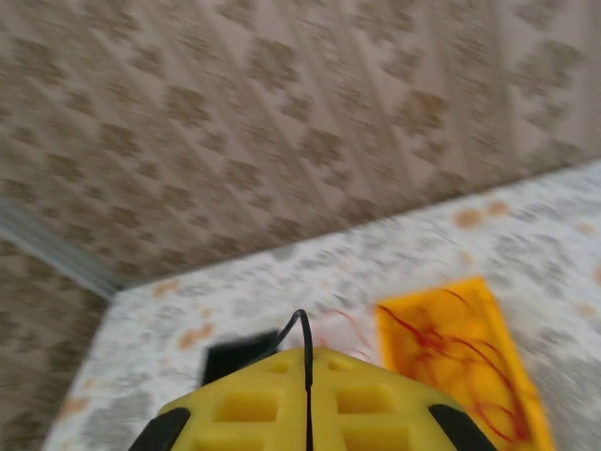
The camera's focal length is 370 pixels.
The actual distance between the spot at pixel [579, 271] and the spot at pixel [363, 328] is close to twenty-five centimetres.
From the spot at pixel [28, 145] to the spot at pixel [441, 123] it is sixty-four centimetres.
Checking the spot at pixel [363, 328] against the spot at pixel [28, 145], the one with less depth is the spot at pixel [363, 328].
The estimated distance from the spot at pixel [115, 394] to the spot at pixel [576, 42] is eighty-three centimetres.
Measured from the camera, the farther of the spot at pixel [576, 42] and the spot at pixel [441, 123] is the spot at pixel [441, 123].
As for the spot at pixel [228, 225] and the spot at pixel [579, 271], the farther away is the spot at pixel [228, 225].
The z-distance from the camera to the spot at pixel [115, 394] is sixty-four centimetres.
